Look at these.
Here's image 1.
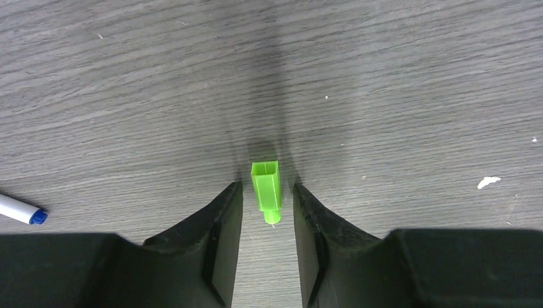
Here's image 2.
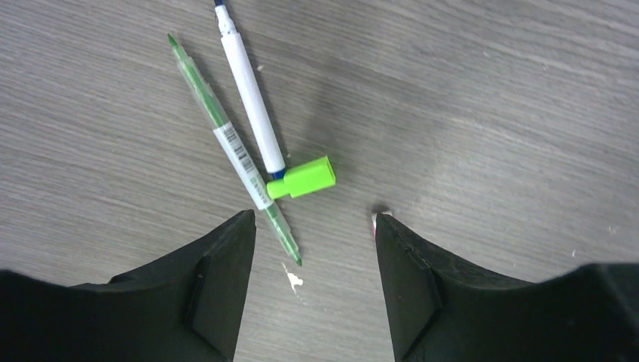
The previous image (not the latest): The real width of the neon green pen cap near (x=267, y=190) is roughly 1.3 cm.
